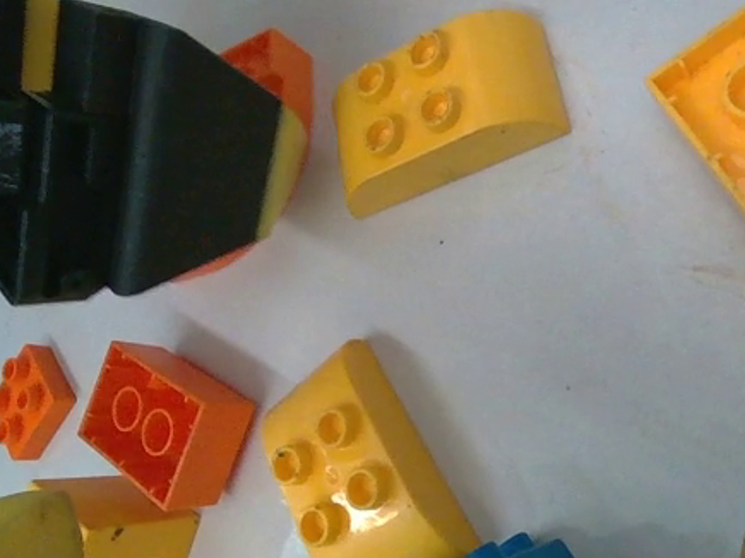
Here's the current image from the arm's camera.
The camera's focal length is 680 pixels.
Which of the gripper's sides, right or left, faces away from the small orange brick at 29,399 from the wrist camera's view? right
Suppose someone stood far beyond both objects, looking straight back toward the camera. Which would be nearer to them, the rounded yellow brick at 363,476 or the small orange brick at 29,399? the small orange brick
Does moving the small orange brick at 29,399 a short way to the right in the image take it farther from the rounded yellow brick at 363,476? no
